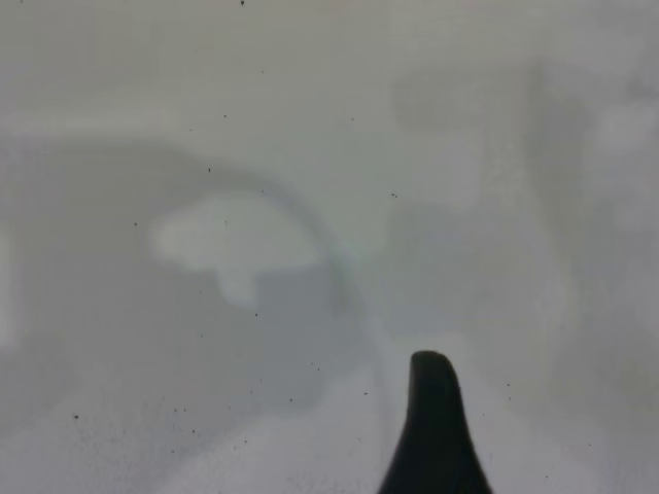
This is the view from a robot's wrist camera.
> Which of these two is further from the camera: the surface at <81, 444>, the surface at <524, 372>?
Looks like the surface at <524, 372>.
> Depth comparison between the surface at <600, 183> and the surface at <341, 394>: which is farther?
The surface at <600, 183> is further.
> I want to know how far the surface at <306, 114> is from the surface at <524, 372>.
They're about 154mm apart.
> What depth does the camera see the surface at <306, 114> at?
Depth: 246mm.
